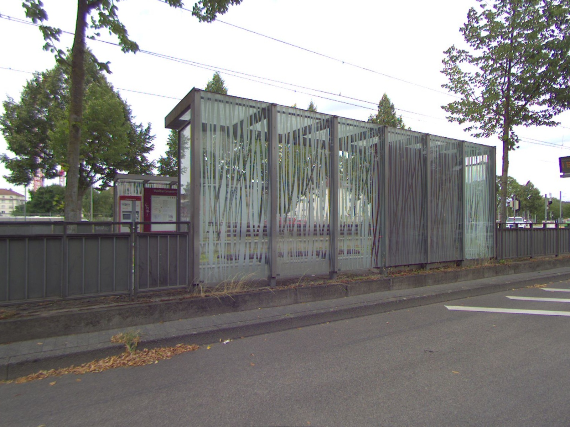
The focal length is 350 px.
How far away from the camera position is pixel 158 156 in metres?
27.4

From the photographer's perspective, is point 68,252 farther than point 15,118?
No

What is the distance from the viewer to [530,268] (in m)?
8.94

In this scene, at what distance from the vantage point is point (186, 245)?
469 centimetres

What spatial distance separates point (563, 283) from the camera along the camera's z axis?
782 centimetres

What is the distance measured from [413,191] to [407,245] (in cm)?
107

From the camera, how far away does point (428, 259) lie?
749 cm

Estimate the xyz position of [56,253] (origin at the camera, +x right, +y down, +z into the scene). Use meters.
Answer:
(-2.57, 0.43, 3.92)

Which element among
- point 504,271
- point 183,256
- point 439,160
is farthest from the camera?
point 504,271

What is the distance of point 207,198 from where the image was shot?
483cm

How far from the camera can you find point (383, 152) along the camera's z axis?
6657 mm

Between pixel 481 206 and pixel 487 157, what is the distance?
1.18m

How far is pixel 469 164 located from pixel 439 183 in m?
0.93

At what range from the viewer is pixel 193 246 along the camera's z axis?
4709 millimetres

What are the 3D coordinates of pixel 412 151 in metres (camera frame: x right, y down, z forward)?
(2.62, -1.23, 7.25)

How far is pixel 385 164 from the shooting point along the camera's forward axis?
6672mm

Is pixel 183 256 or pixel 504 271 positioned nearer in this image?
pixel 183 256

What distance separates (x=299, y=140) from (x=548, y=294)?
567 centimetres

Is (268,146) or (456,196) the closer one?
(268,146)

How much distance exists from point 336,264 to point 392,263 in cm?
141

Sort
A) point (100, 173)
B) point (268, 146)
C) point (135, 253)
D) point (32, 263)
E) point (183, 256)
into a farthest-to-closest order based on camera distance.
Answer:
point (100, 173) > point (268, 146) > point (183, 256) > point (135, 253) > point (32, 263)

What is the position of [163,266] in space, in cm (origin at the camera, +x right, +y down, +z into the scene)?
(-157, 66, 452)

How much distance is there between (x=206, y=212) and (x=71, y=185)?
5.67 ft
